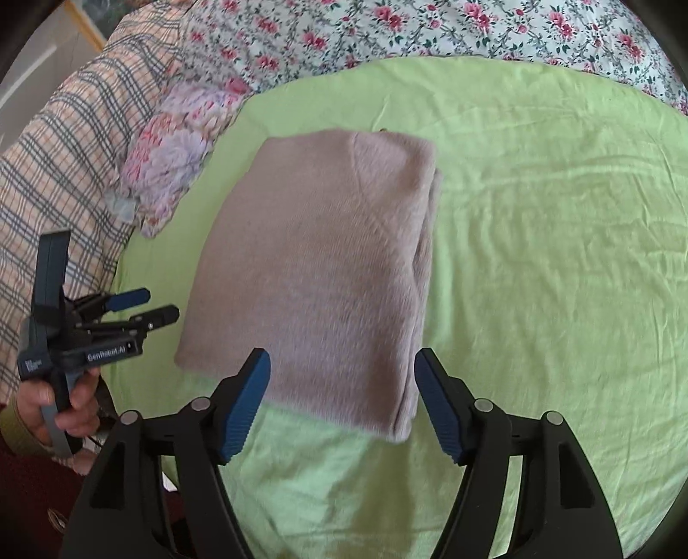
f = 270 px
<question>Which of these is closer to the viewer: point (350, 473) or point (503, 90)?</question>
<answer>point (350, 473)</answer>
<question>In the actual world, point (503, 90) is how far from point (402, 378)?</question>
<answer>390 millimeters</answer>
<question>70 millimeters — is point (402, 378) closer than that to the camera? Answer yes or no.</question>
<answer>no</answer>
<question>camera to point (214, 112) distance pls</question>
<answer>492 millimeters</answer>
